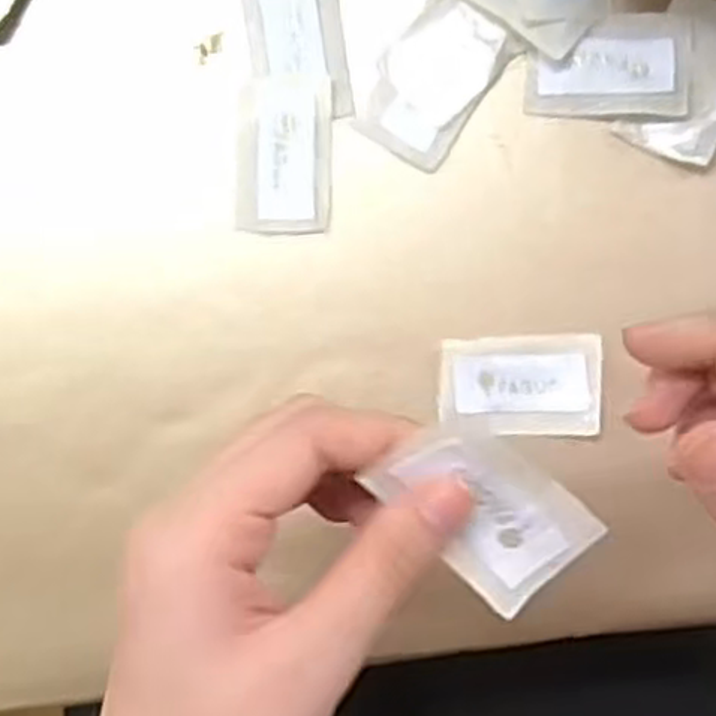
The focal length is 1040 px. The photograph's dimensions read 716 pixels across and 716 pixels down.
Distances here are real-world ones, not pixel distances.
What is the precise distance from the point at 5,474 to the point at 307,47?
0.188 metres

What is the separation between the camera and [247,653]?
236mm

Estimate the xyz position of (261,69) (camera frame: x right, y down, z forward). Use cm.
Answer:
(-3.4, -10.2, 36.8)

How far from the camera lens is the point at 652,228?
36.7 centimetres

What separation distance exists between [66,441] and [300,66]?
15.8 cm

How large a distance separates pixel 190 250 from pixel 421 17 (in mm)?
116

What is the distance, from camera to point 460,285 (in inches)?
14.57

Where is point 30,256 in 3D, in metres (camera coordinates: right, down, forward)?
(-0.120, -0.037, 0.376)

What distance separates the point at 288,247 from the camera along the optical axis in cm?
36.8

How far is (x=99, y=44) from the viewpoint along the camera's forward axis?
1.228ft

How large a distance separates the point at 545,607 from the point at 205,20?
24.0cm

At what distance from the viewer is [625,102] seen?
0.362 m

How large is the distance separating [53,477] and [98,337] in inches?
2.09

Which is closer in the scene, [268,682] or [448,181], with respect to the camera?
[268,682]

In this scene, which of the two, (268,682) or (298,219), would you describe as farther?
(298,219)

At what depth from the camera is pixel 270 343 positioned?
1.214 ft

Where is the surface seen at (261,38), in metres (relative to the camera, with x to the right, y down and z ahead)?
(-0.034, -0.114, 0.368)

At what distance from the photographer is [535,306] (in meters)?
0.371

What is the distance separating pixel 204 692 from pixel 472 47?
0.239m

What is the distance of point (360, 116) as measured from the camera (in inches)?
14.48

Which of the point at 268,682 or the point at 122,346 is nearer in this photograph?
the point at 268,682
